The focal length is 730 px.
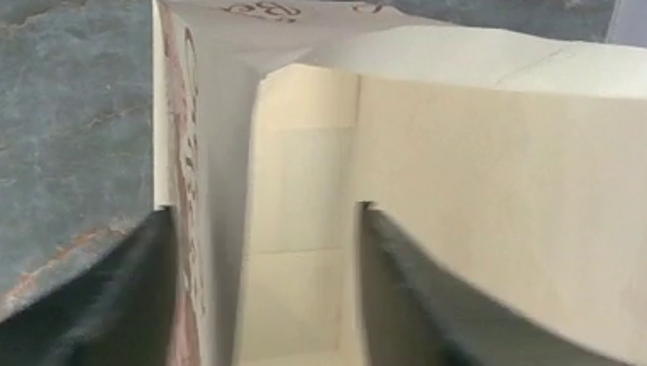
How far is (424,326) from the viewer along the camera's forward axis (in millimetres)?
91

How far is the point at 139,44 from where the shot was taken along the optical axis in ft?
1.185

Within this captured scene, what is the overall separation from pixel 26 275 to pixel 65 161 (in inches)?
2.51

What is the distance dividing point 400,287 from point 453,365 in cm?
2.8

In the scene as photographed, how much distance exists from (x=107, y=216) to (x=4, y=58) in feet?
0.315

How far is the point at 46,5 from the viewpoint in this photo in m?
0.339

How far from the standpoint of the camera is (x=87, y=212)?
375 mm

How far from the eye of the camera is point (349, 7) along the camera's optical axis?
38.6 cm

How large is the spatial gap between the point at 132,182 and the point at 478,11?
22.0 cm

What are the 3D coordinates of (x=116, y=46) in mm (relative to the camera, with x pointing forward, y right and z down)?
(357, -104, -68)

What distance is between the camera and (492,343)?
0.083m

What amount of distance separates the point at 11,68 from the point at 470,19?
255 millimetres

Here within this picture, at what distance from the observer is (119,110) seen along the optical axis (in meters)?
0.367

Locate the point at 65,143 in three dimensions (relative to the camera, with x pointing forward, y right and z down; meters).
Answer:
(0.361, -0.131, -0.020)

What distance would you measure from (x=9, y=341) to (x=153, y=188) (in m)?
0.310

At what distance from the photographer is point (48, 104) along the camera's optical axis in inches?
13.87

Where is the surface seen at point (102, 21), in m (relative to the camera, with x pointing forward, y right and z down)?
(0.351, -0.109, -0.080)

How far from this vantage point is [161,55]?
36.1 centimetres
